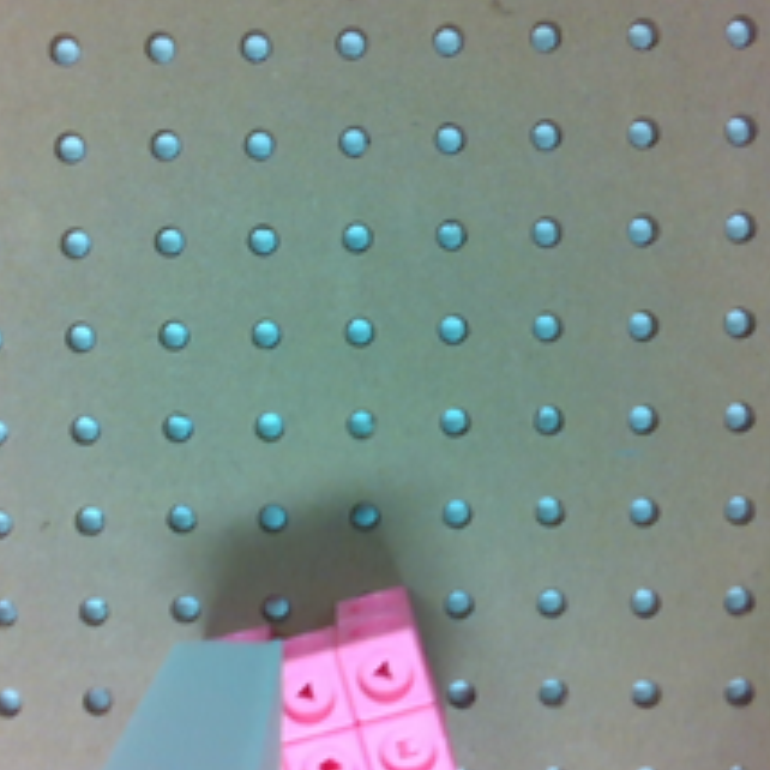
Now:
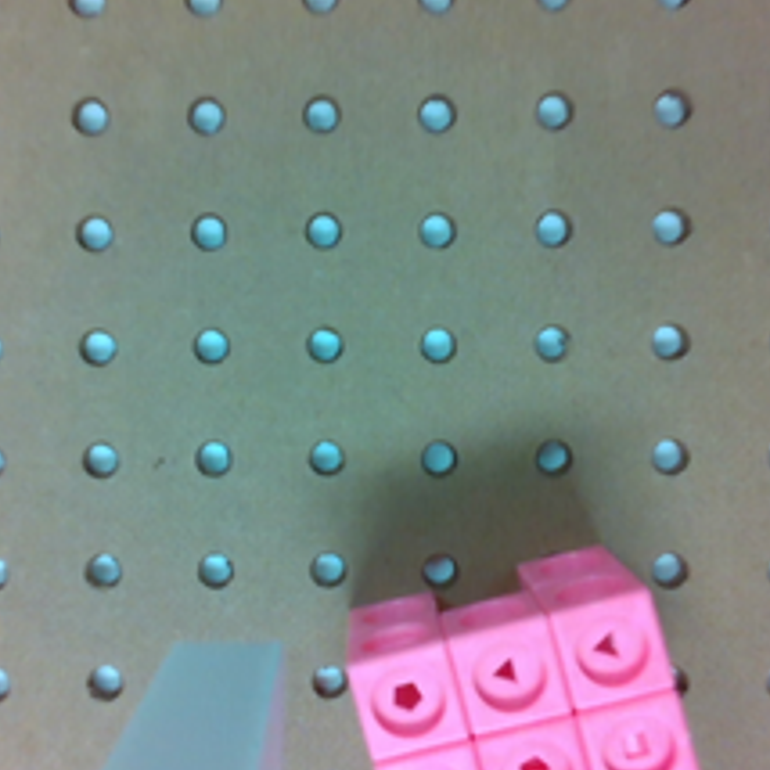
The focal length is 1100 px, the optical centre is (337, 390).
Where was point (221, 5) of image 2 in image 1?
[85, 155]
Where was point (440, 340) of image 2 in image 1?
[272, 421]
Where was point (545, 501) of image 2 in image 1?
[358, 551]
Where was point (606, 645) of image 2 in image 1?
[383, 671]
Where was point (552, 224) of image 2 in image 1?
[359, 327]
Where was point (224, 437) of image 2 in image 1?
[98, 503]
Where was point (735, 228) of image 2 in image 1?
[505, 330]
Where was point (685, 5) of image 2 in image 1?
[460, 151]
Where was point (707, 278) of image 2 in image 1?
[483, 370]
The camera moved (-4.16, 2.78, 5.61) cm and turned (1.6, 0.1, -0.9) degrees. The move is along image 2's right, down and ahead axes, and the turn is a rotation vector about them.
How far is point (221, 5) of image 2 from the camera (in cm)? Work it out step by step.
Same point in image 1: (85, 155)
Lens distortion: small
Without the rotation = (85, 155) rotated by (-1.6, -0.1, 0.9) degrees = (88, 183)
Parallax in y = 183 - 5 = 178 px
Pixels from centre = 183 - 390 = -207 px
Depth = (focal length · move down - pixels from centre · move ahead) / parallax = (1100 · 2.78 - (-207) · 5.61) / 178 = (3058 - (-1161.27)) / 178 = 4219.27 / 178 = 23.7 cm
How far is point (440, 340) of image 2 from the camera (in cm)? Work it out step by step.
Same point in image 1: (272, 421)
Lens distortion: small
Without the rotation = (272, 421) rotated by (-1.6, -0.1, 0.9) degrees = (269, 451)
Parallax in x = 269 - 440 = -171 px
Pixels from centre = 269 - 337 = -68 px
Depth = (focal length · move right - pixels from centre · move ahead) / parallax = (1100 · (-4.16) - (-68) · 5.61) / (-171) = (-4576 - (-381.48)) / (-171) = -4194.52 / (-171) = 24.5 cm
